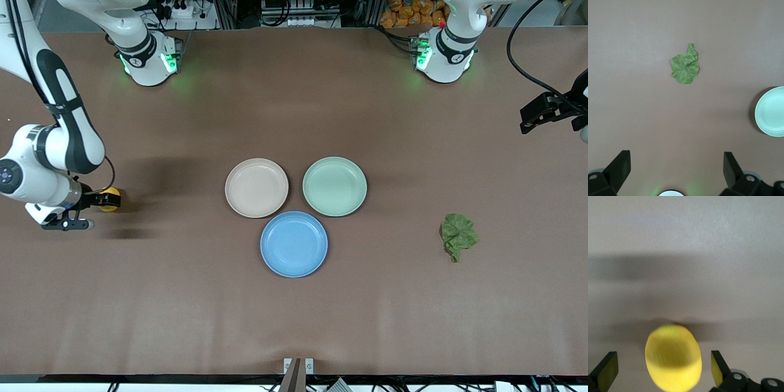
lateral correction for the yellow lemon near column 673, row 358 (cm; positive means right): 0.9
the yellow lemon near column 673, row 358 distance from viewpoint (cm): 15.2
